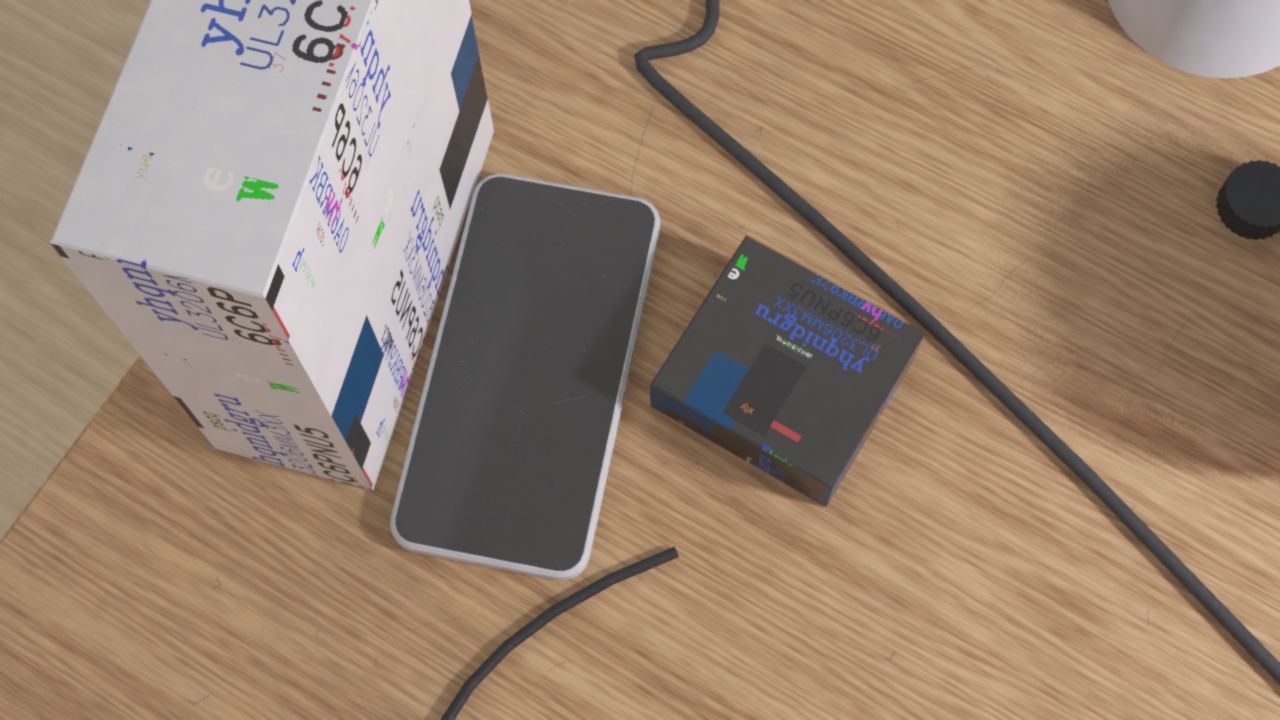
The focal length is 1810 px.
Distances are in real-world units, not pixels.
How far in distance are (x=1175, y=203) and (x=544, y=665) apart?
0.30 m

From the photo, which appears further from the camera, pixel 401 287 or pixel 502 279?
pixel 502 279

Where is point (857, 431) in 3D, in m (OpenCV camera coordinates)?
(0.079, 0.026, 0.653)

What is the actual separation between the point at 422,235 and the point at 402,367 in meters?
0.05

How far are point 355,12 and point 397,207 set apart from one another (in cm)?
9.9

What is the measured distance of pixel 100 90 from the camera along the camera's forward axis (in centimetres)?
169.0

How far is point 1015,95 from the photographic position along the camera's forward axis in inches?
28.65

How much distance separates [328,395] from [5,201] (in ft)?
3.89

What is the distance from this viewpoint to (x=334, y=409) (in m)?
0.59

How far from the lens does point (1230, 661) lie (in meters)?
0.65

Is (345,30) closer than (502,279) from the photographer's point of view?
Yes

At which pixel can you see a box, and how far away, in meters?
(785,370), 0.661 meters

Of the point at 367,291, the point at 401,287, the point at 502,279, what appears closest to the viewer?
the point at 367,291

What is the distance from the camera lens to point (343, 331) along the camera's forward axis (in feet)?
1.90

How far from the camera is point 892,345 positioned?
664 millimetres

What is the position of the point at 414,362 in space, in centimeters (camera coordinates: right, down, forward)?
(-8.6, 0.1, 68.8)

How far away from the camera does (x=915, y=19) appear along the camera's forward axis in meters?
0.74

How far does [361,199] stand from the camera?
22.03 inches
